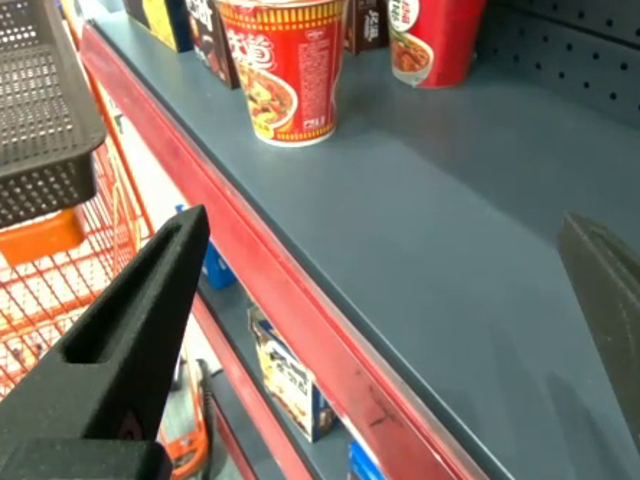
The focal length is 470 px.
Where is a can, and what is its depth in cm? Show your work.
Position in the image: (436, 6)
Edge pixels: (391, 33), (476, 33)
Size in pixels = 476 - 391 = 85 px
Physical size: about 7.6 cm
Depth = focal length * physical size / size in pixels = 470 * 7.6 / 85 = 42.0 cm
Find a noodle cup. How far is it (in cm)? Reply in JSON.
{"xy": [283, 13], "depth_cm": 30.1}
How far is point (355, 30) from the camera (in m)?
0.491
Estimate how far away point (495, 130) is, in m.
0.393
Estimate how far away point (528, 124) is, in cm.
39.7
